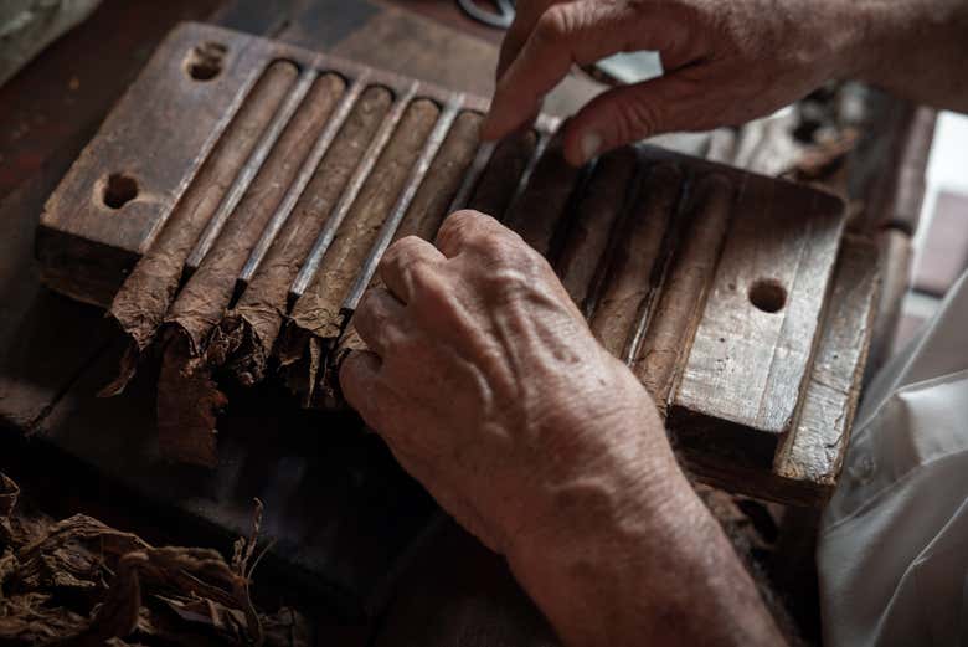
In this photo, of the spot at pixel x=461, y=36 and the spot at pixel x=636, y=412, the more distant one is the spot at pixel x=461, y=36.
In this photo, of the spot at pixel x=444, y=453 and the spot at pixel x=843, y=296, the more distant one is the spot at pixel x=843, y=296.
The depth at the wooden cigar mold at x=385, y=160 is 0.560 m.
The distance from the camera to the rolled cigar at x=221, y=283 is 0.516 m.
The direct distance between the wooden cigar mold at x=385, y=160 and the rolled cigar at x=221, y=283 works out to 0.083 m.
